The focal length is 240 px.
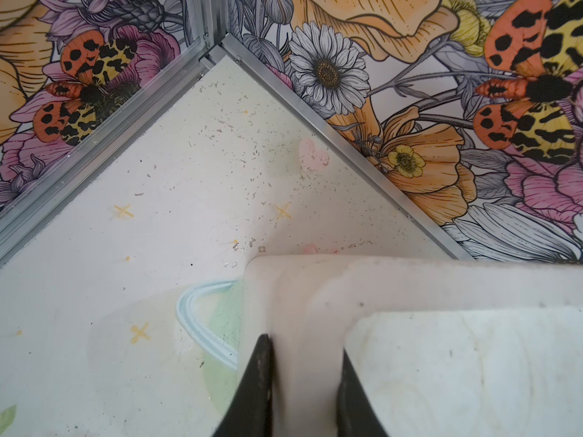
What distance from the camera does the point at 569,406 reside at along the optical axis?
138 millimetres

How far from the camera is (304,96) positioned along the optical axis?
374mm

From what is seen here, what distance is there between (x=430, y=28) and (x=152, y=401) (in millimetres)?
451

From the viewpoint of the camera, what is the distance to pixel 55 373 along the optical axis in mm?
271

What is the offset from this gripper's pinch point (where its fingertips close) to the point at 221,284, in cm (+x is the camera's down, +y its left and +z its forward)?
(2.8, 9.1, 21.5)

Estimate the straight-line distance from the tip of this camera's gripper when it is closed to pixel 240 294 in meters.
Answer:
0.23

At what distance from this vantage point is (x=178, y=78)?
13.84 inches

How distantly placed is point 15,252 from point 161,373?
20.1cm

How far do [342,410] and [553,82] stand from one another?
0.907 feet

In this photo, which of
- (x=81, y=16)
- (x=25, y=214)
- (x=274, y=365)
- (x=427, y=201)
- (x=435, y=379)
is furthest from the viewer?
(x=427, y=201)

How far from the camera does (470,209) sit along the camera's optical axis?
0.33 metres

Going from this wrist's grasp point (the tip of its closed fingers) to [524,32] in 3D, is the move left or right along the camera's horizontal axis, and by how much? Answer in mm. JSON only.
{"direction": "right", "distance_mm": 173}

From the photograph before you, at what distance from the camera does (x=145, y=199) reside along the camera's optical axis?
0.31 metres

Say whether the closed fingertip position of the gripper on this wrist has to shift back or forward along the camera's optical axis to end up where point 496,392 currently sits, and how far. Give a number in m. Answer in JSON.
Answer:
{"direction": "forward", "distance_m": 0.035}

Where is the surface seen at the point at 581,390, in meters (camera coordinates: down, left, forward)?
(0.096, -0.172, 0.138)

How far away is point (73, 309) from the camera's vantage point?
28.2 cm

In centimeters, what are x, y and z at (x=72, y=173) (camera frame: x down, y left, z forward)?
(-5.1, 26.2, 30.9)

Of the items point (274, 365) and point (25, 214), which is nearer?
point (274, 365)

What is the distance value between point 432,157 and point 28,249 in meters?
0.49

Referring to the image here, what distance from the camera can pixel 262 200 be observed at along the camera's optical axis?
340 millimetres

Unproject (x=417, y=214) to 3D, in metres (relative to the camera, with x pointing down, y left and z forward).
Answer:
(-0.007, -0.203, 0.382)

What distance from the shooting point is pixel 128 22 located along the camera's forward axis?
280 mm

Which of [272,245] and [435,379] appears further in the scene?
[272,245]

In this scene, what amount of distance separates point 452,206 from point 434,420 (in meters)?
0.30

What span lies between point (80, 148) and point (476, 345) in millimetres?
430

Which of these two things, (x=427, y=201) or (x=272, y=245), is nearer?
(x=272, y=245)

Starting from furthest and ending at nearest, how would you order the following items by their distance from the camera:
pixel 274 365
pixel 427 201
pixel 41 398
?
pixel 427 201, pixel 41 398, pixel 274 365
